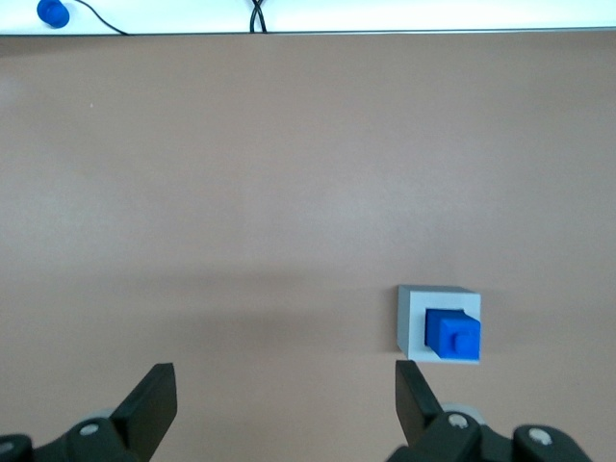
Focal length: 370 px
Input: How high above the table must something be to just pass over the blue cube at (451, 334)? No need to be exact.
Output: Approximately 14 centimetres.
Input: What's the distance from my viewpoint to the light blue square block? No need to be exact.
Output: Approximately 49 centimetres.
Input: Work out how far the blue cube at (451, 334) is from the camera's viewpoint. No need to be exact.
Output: Approximately 43 centimetres.
